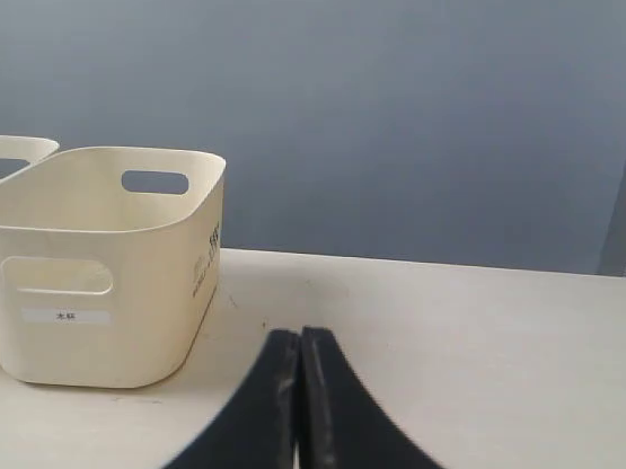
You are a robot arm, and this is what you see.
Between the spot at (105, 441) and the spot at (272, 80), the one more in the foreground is the spot at (105, 441).
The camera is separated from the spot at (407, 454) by 2.9 in.
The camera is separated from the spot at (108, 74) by 35.3 in.
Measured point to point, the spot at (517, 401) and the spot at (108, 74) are 30.3 in apart.
